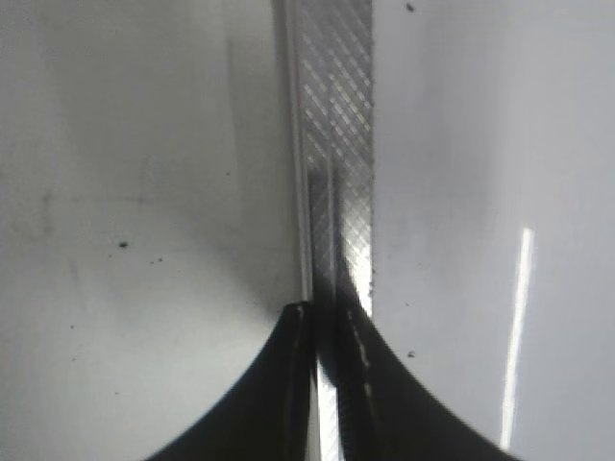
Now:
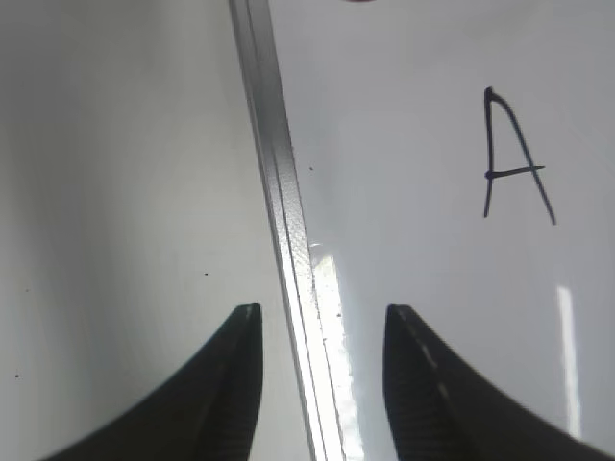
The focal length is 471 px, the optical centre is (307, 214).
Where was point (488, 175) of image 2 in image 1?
out of view
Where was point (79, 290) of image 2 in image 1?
out of view
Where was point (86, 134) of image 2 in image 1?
out of view
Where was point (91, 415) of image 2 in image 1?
out of view
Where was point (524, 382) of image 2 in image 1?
out of view
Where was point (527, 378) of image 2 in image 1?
out of view
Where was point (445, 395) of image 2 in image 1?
on the gripper
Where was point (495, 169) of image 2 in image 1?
out of view
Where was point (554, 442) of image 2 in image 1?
on the gripper
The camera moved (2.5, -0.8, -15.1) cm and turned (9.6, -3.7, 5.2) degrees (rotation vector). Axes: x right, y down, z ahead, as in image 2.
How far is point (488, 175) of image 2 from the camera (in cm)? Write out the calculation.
Match in image 1: out of view, so can't triangulate
Depth by eye: about 27.3 cm
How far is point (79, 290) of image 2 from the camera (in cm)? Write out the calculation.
Match in image 1: out of view, so can't triangulate
Depth by eye: about 25.5 cm
